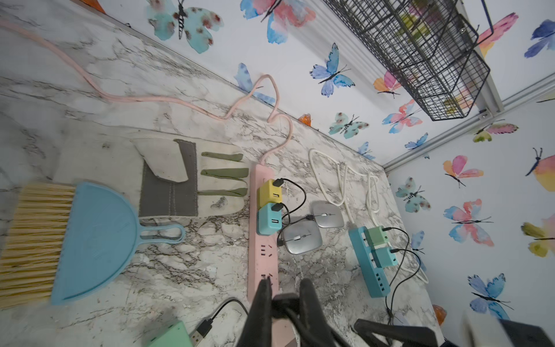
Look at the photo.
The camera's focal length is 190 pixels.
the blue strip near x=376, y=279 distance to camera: 476 millimetres
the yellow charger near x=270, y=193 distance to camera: 326 millimetres
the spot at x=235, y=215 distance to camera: 351 millimetres
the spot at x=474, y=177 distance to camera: 696 millimetres
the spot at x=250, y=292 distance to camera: 302 millimetres
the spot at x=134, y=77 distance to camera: 341 millimetres
